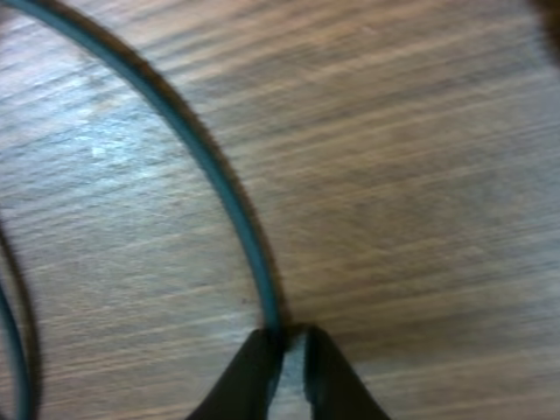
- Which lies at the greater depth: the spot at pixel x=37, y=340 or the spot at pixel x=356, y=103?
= spot at pixel x=37, y=340
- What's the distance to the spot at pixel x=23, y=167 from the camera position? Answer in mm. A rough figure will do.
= 93
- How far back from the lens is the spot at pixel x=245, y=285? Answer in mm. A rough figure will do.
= 94
